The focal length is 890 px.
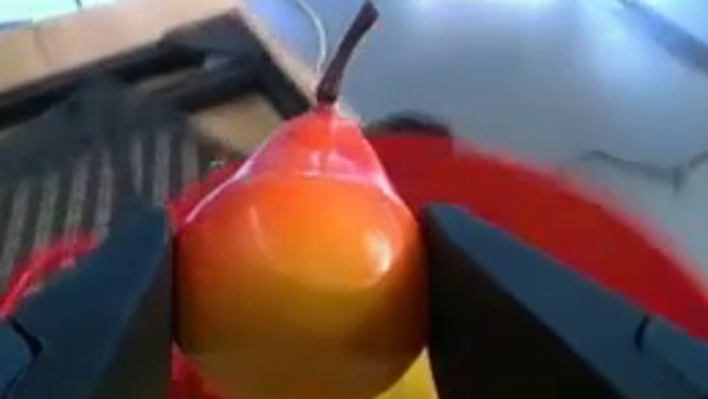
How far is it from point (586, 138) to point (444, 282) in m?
1.845

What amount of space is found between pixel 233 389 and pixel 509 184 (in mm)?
153

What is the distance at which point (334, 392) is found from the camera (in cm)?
10.4

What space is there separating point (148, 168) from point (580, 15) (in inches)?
79.26

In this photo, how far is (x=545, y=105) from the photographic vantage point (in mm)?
1958

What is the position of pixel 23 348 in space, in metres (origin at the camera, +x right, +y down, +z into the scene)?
(-0.026, 0.012, 0.067)

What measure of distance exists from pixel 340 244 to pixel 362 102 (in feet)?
6.220

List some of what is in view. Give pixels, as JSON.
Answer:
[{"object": "brown stem", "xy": [345, 53]}]

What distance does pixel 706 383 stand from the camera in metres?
0.069

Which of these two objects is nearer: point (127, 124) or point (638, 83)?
point (127, 124)

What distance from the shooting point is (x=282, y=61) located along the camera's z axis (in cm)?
60.9

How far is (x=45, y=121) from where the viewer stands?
377 millimetres

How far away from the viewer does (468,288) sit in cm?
9.1

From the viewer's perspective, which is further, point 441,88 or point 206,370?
point 441,88

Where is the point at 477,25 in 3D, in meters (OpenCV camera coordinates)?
(0.294, -0.426, 2.188)

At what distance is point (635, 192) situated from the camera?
69.26 inches

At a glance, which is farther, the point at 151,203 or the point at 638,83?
the point at 638,83

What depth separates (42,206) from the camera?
0.339 meters
